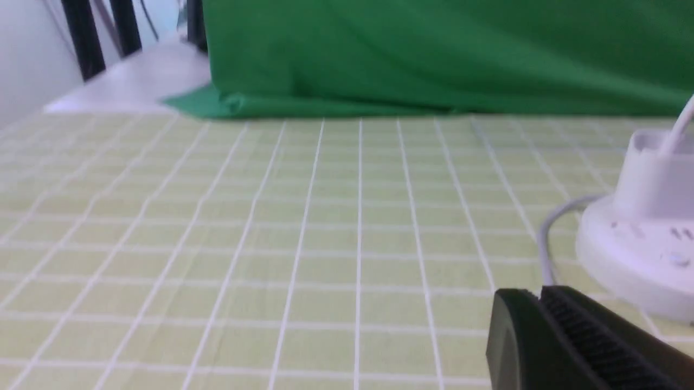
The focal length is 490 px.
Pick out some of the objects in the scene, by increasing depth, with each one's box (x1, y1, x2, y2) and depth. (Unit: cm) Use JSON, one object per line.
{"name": "white plastic device", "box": [576, 97, 694, 324], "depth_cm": 34.6}
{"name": "green cloth", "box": [168, 0, 694, 118], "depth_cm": 65.1}

